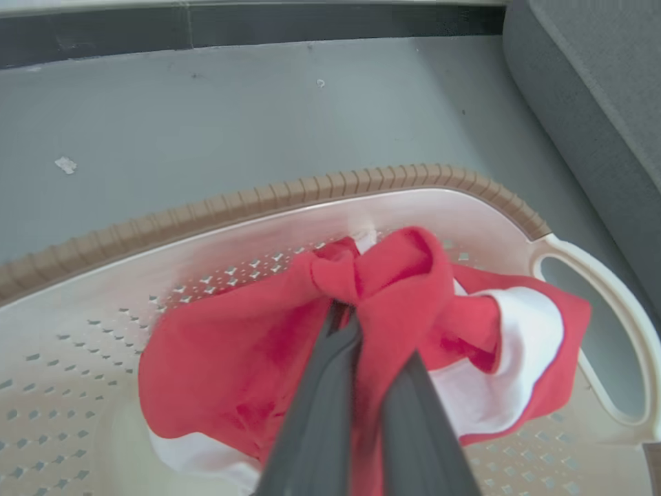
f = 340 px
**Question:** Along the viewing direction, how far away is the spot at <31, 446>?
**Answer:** Approximately 6.6 inches

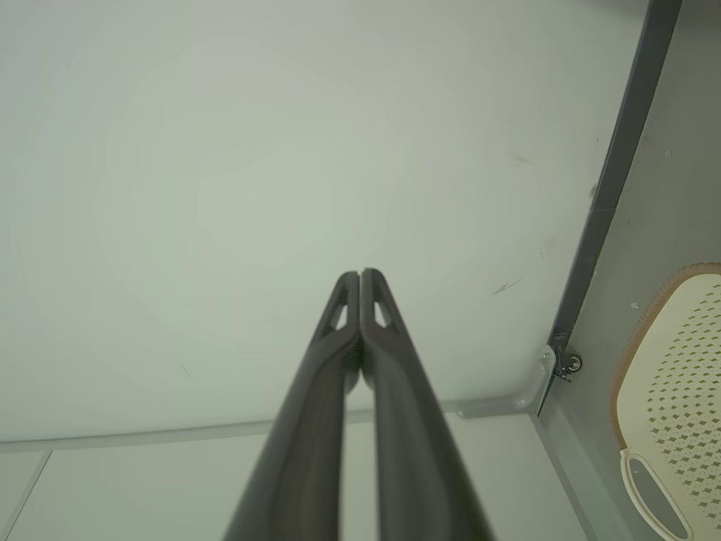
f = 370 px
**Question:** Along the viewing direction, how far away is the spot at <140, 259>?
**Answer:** Approximately 23.7 inches

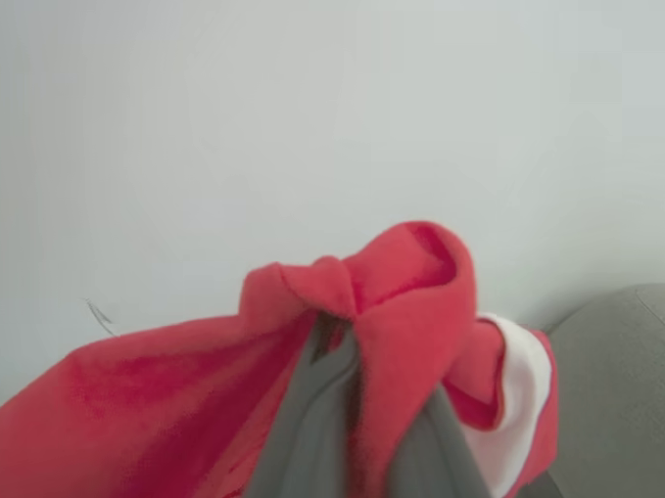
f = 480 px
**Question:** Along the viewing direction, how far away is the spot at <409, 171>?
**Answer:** Approximately 17.5 inches

